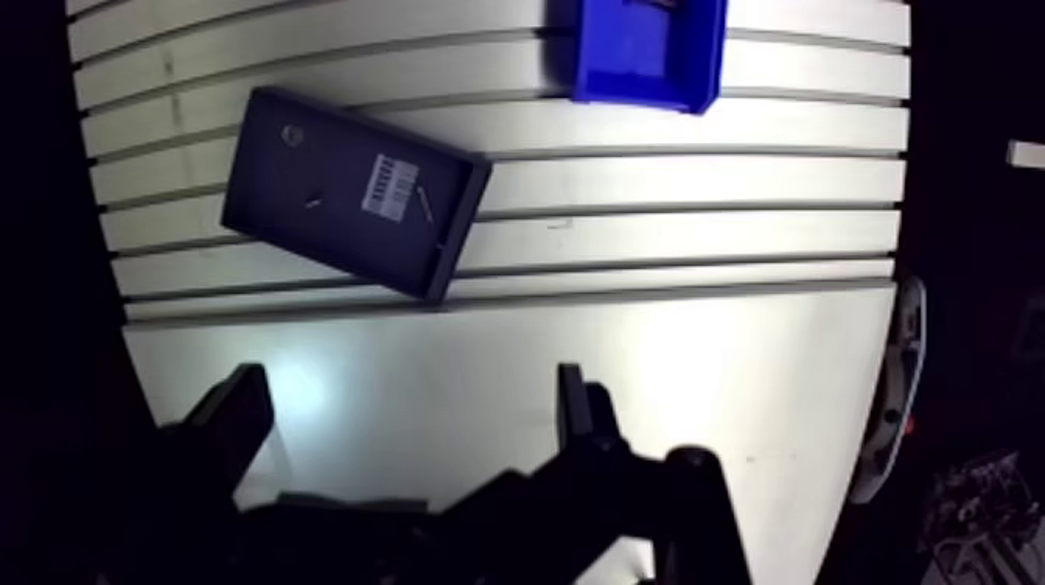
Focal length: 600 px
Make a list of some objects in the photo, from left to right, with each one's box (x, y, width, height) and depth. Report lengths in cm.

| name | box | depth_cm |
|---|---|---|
| dark purple tray | [222, 87, 269, 215] | 48.6 |
| small metal screw | [280, 124, 25, 24] | 46.4 |
| blue plastic bin | [572, 0, 154, 114] | 43.7 |

